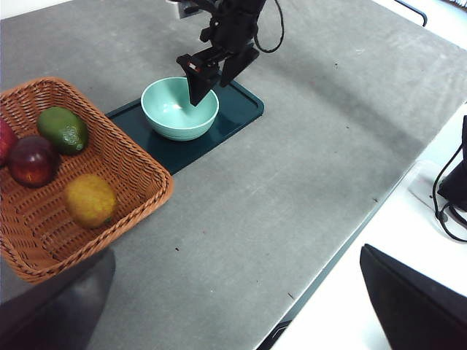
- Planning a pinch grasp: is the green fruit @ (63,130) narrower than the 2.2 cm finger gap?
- no
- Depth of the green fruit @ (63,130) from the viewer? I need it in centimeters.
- 45.2 cm
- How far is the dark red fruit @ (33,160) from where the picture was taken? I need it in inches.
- 16.4 in
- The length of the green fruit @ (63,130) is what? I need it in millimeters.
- 75 mm
